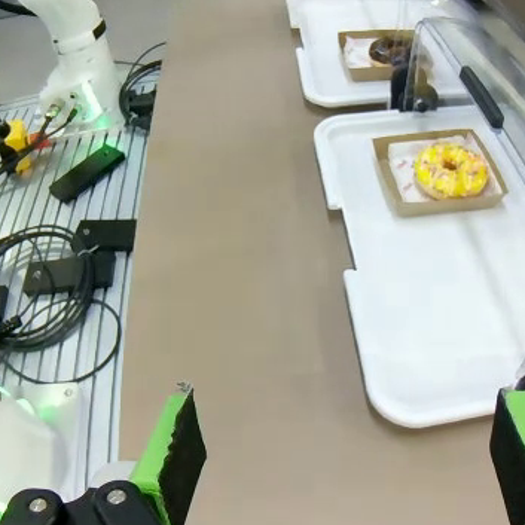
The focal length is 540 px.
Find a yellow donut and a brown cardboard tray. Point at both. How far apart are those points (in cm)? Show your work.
Yellow donut: pixel (451, 171), depth ≈ 65.0 cm
Brown cardboard tray: pixel (405, 208), depth ≈ 63.3 cm
Offset across the image ≈ 7.9 cm
Depth offset = 65.0 − 63.3 = 1.7 cm
Straight-line distance = √(offset across the image² + depth offset²) = √(7.9² + 1.7²) = 8.1 cm
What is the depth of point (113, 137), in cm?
103.6
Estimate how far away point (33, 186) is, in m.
0.957
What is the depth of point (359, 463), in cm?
45.0
